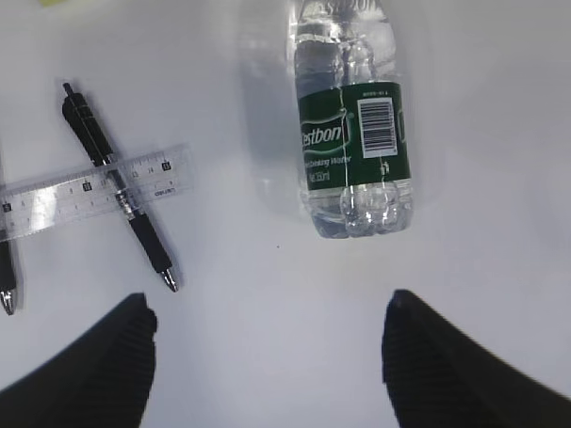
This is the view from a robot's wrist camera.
Suppose this photo were printed on window glass so it reads correctly from indoors. Seen from indoors, is the ruler near (25, 211) to the left or right of the bottle near (358, 193)?
Answer: left
Hand placement for shoving the bottle near (358, 193) toward the gripper: right or left side of it, from the camera's view?
Answer: right
